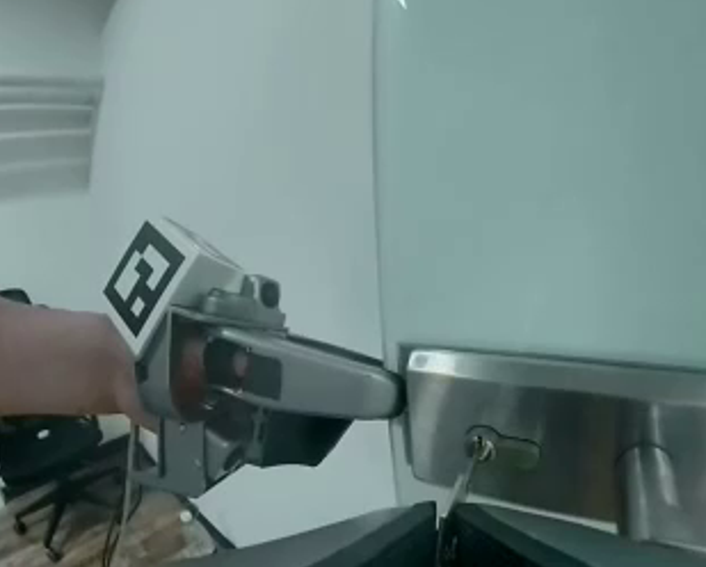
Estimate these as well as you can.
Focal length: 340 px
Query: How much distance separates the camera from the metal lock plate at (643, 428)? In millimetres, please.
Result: 102 millimetres or so.
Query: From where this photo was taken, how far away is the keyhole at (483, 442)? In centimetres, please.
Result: Its depth is about 14.3 centimetres.
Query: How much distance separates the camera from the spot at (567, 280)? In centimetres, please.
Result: Its depth is about 12.8 centimetres.
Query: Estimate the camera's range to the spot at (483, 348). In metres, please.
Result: The camera is 0.154 metres from the spot at (483, 348).
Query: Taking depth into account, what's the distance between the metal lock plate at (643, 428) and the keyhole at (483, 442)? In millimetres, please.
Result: My estimate is 74 millimetres.
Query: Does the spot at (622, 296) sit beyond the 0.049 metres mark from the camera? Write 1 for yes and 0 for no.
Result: 1
